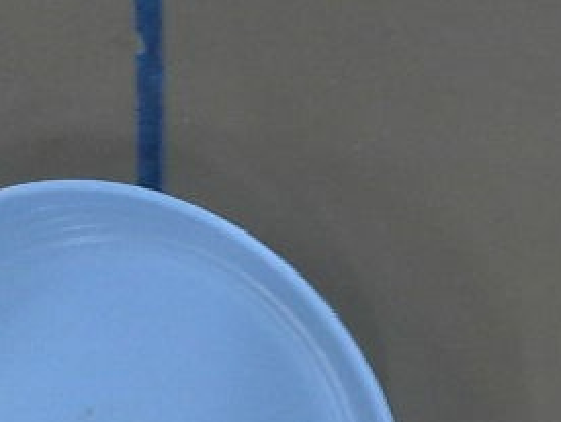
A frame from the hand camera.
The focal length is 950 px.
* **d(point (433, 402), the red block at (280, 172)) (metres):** not visible
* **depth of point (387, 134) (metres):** 0.294
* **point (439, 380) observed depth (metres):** 0.299
